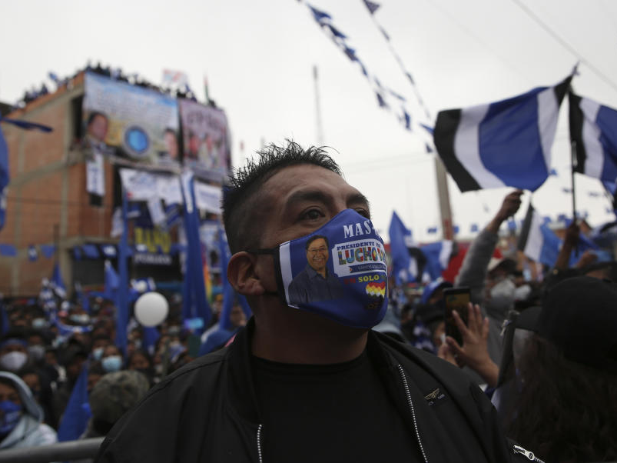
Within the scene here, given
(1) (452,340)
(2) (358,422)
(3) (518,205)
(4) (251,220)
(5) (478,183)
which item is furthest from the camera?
(5) (478,183)

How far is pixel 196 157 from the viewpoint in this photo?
120ft

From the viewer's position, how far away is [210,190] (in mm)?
16048

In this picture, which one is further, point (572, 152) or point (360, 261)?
point (572, 152)

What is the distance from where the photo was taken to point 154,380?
6.12 m

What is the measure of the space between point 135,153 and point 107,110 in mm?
3402

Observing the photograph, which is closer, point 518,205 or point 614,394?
point 614,394

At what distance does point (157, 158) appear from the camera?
1360 inches

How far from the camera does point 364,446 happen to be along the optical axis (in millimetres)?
1209

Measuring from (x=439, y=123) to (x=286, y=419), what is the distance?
11.9 ft

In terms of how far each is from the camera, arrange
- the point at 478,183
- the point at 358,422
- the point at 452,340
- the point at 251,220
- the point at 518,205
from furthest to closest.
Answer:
1. the point at 478,183
2. the point at 518,205
3. the point at 452,340
4. the point at 251,220
5. the point at 358,422

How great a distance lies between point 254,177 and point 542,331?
4.09ft

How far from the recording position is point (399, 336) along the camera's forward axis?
3.03 meters

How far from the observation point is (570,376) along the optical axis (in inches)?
64.6

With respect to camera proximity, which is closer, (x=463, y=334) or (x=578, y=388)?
(x=578, y=388)

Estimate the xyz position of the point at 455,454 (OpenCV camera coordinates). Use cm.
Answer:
(39, 58, 122)

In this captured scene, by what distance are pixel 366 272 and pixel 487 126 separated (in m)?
3.42

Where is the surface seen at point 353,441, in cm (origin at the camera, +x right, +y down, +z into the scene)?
(12, 55, 121)

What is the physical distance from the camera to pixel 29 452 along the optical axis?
205 centimetres

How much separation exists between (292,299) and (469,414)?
608 millimetres

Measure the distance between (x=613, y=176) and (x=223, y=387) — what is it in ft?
14.8

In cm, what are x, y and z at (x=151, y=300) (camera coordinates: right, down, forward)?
(-245, 108, 728)

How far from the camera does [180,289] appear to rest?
32.6 metres
